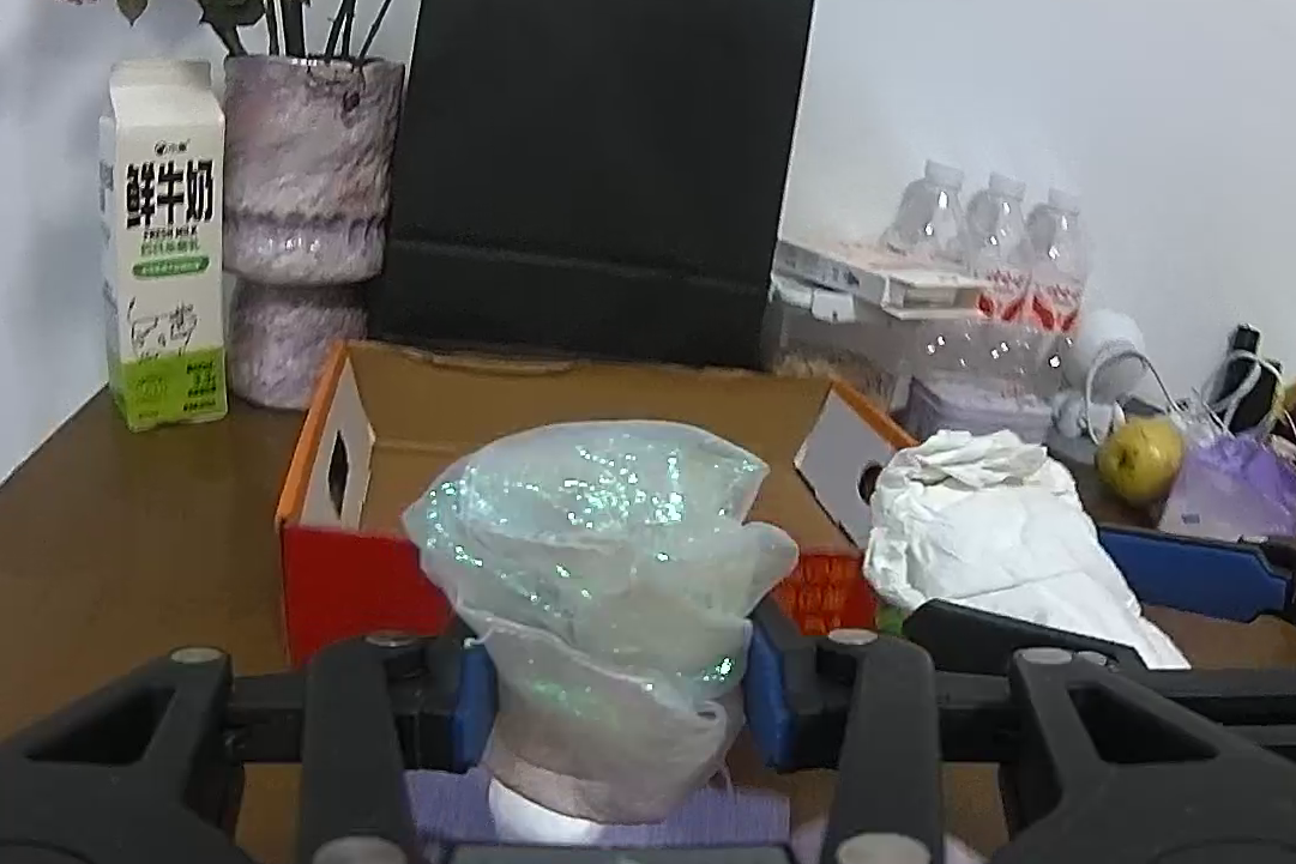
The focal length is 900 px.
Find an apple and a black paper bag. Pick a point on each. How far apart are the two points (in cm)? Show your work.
Apple: pixel (1140, 452), depth ≈ 61.5 cm
Black paper bag: pixel (592, 156), depth ≈ 56.7 cm
Difference across the image ≈ 46.8 cm
Depth difference = 61.5 - 56.7 = 4.8 cm
Total distance = sqrt(difference across the image^2 + depth difference^2) = sqrt(46.8^2 + 4.8^2) = 47.0 cm
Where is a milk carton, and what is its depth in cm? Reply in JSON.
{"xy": [163, 251], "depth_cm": 50.4}
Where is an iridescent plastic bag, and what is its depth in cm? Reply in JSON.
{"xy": [598, 575], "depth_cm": 12.0}
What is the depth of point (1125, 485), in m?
0.624
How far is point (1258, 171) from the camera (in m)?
0.730
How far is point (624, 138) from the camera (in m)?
0.565
